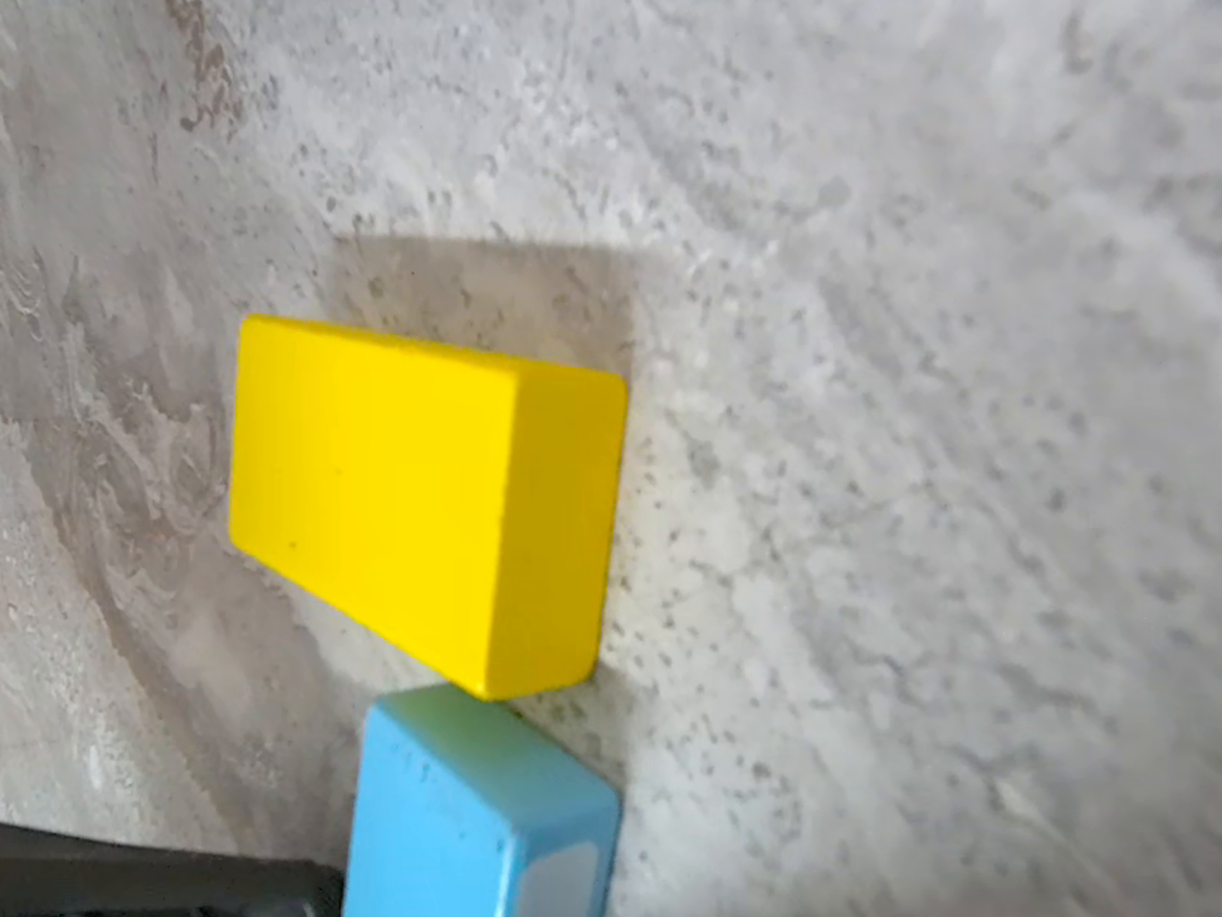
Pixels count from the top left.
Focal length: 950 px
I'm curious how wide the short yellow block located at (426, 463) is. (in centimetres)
Best guess: 3 cm.
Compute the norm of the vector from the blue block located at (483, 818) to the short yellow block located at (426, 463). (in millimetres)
roughly 32 mm
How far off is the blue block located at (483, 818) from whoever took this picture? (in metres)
Close to 0.09 m.
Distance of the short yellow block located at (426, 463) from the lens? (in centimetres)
I'd estimate 9 cm.
